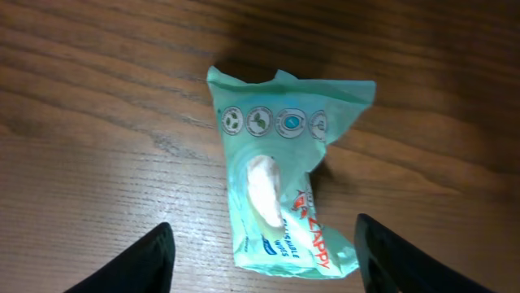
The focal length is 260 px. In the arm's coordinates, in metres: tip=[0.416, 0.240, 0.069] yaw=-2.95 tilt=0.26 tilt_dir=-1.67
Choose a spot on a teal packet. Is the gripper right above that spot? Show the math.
Teal packet: at (284, 116)
Where the gripper would land: (253, 216)
Offset right in the picture ~ 0.014 m
Offset up in the picture ~ 0.043 m
Picture right, in the arm's axes = (cos(yaw), sin(yaw)) = (cos(-2.95), sin(-2.95)) = (-0.982, -0.190)
Picture up, in the arm's axes = (-sin(yaw), cos(yaw)) = (0.190, -0.982)
Move = offset right * picture right + offset up * picture up = 0.014 * (-0.982, -0.190) + 0.043 * (0.190, -0.982) = (-0.006, -0.045) m
New position = tip + move = (0.416, 0.240) + (-0.006, -0.045) = (0.410, 0.195) m
Length of the move = sqrt((-0.006)**2 + (-0.045)**2) = 0.045 m
Lined up (within 0.02 m)? 0.045 >= 0.02, so no
